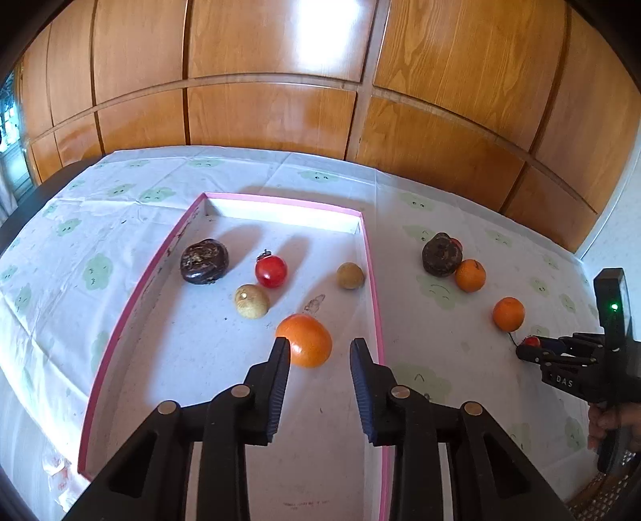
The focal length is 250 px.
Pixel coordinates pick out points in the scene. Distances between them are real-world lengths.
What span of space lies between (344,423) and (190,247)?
191mm

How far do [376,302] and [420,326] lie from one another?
0.218ft

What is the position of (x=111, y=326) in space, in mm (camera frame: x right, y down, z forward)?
(-187, 43, 161)

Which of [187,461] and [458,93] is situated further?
[458,93]

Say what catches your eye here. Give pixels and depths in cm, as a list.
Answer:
- red tomato (271,271): 20.1 cm
- pink-rimmed shallow box (347,314): 20.9 cm
- dark wrinkled fruit (204,261): 19.2 cm

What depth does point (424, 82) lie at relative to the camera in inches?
12.19

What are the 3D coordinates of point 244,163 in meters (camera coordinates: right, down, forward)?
(-0.130, -0.201, 0.383)

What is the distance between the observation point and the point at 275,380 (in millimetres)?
86

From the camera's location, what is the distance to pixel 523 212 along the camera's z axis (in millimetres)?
439

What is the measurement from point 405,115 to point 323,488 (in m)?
0.536

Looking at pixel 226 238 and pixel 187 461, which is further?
pixel 226 238

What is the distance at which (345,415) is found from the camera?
0.497 ft

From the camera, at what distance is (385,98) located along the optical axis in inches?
14.00

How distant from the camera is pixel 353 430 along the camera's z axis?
0.474 ft

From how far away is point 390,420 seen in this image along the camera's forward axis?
0.226ft

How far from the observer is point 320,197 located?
0.335 metres

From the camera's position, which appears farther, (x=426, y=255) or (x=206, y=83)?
(x=206, y=83)

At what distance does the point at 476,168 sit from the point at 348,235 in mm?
377
